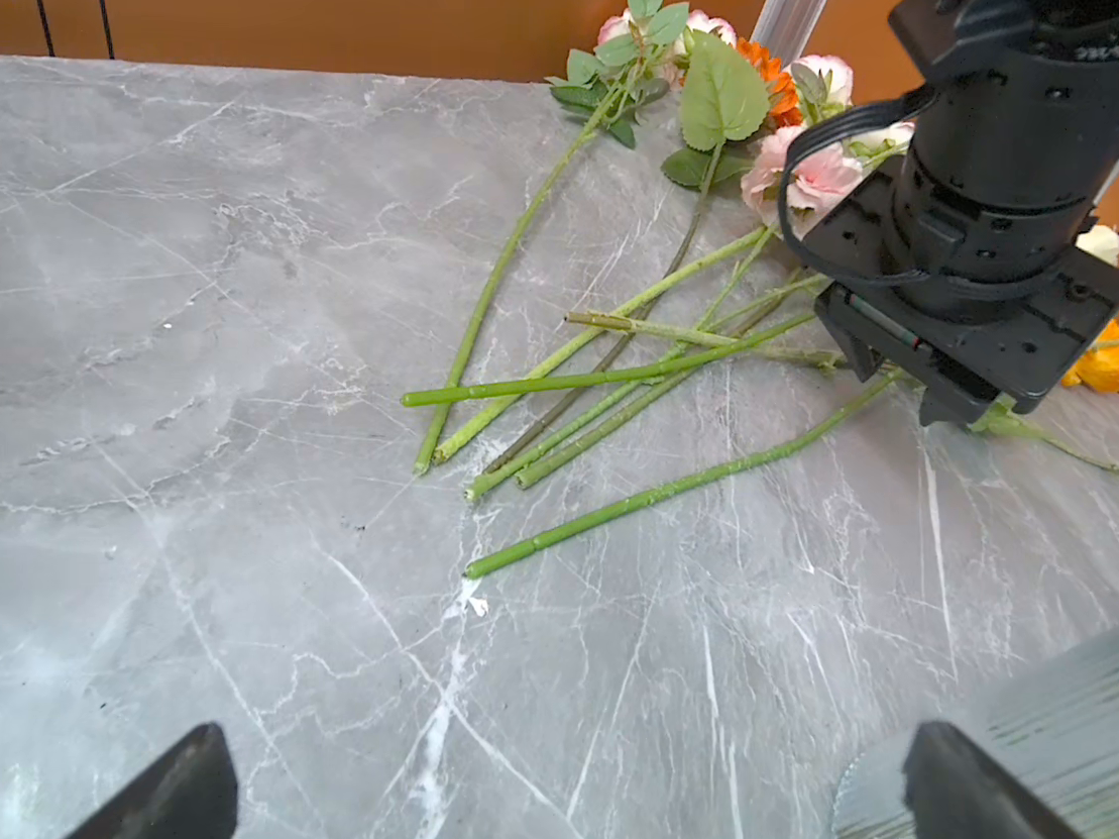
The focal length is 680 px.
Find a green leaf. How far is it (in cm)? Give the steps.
Pixel: (724, 99)
Endpoints: (684, 89), (768, 107)
Size in pixels = √((768 - 684)² + (107 - 89)²) = 86 px
True size ≈ 7.0 cm
Distance from the camera = focal length × true size / size in pixels = 680 × 7.0 / 86 = 55.3 cm
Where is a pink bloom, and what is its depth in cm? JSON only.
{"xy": [818, 183], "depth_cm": 43.7}
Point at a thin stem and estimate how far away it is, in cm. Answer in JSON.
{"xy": [657, 495], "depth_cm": 30.8}
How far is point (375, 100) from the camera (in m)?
0.487
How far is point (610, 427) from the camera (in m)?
0.330
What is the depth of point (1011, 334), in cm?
24.8
